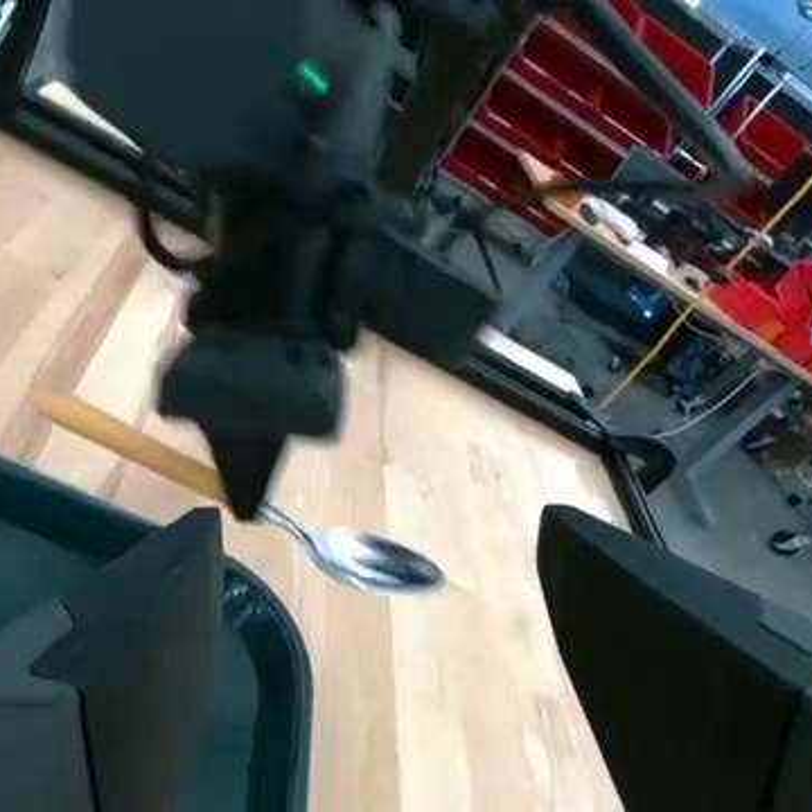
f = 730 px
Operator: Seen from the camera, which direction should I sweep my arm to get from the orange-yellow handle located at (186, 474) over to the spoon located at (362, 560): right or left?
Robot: right
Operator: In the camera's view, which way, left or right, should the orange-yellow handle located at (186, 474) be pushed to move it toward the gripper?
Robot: right
